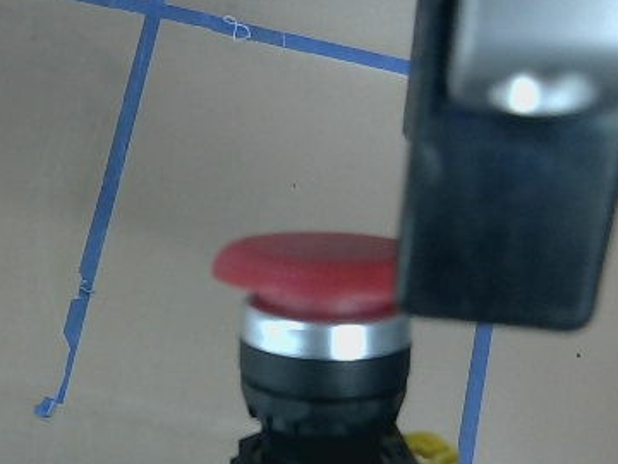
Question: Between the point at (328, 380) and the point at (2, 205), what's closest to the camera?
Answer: point at (328, 380)

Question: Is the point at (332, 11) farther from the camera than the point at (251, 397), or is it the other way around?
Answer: point at (332, 11)

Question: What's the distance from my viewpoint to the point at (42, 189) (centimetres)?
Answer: 47.1

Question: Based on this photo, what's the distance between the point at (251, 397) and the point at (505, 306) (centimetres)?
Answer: 4.9

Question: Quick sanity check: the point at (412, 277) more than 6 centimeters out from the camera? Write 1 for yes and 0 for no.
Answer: 1

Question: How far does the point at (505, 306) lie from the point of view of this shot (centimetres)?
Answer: 11.1

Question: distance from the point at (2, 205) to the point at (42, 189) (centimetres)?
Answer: 2.5

